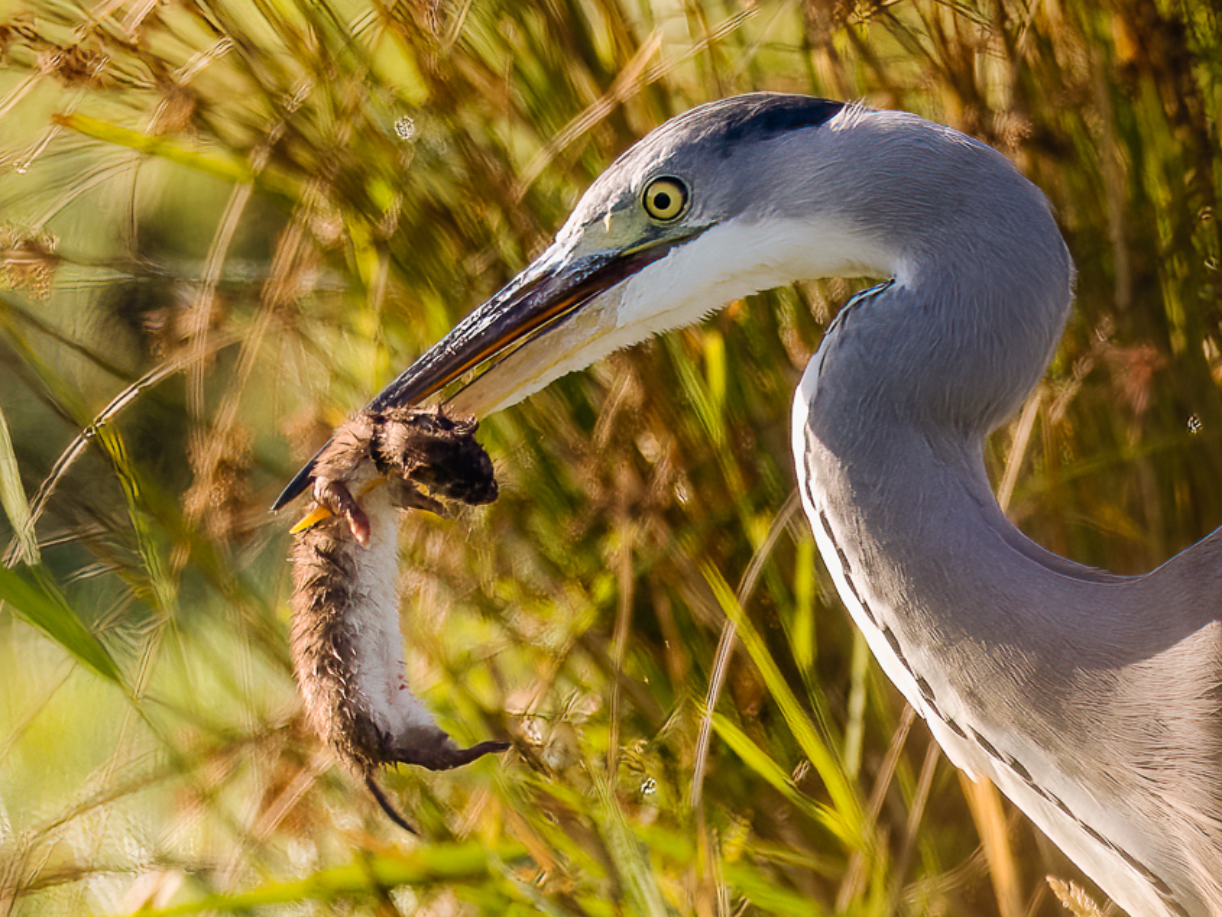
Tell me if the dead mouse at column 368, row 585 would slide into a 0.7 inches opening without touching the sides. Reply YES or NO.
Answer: NO
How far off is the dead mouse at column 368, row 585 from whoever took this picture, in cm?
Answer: ~53.2 centimeters
